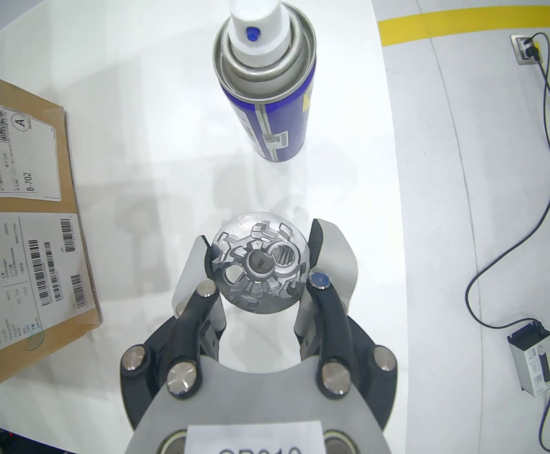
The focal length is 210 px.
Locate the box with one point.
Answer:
[37, 223]

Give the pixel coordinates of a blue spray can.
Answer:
(268, 90)

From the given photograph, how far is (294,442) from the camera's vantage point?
5.0 cm

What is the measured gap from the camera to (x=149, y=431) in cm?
5.1

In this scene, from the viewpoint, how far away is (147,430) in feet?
0.169

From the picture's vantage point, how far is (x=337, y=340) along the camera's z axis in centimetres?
6.7
